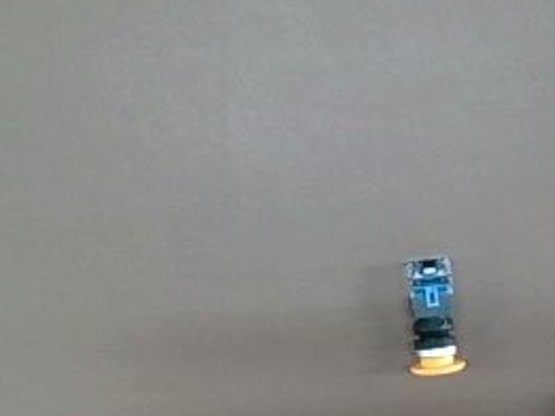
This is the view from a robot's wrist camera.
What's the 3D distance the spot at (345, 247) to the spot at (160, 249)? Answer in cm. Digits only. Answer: 13.4
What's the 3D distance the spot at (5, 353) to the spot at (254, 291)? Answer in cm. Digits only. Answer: 19.1
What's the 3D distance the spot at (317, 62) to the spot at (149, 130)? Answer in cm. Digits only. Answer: 12.9
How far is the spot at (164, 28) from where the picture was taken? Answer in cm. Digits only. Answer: 59.8
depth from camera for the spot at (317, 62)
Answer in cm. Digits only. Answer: 58.9
